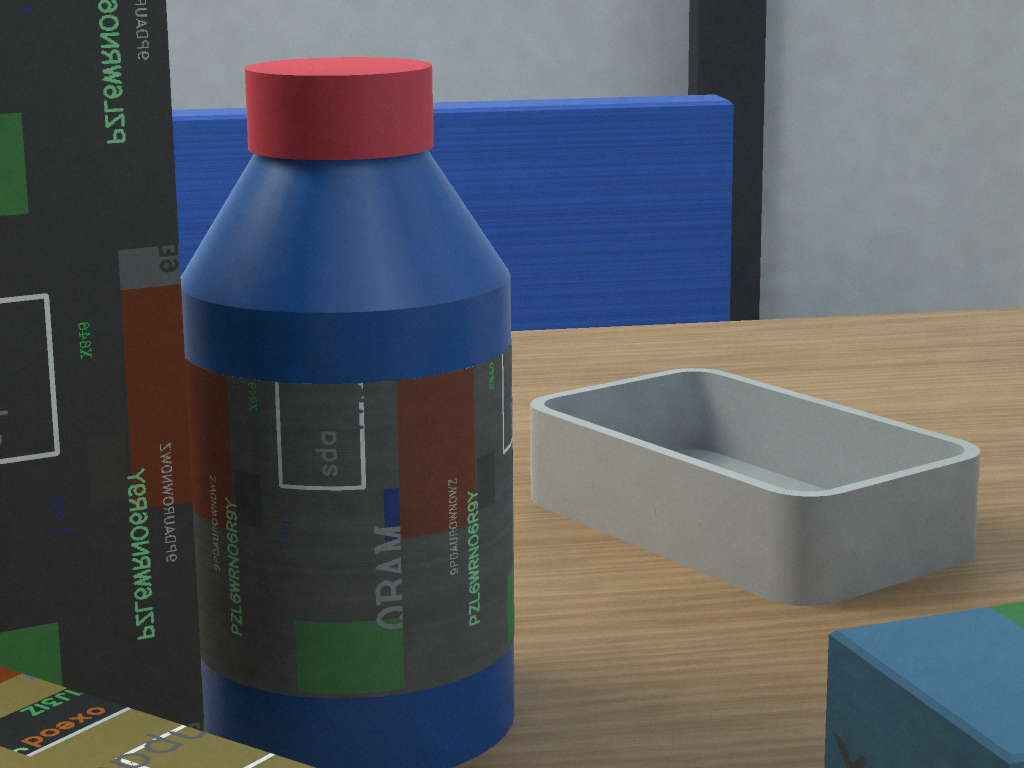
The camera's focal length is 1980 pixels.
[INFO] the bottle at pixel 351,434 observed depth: 30.6cm
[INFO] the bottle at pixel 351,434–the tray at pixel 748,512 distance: 12.0cm
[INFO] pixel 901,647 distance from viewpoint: 27.4cm
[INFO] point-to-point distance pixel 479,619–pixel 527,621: 6.5cm
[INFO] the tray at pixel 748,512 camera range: 40.0cm
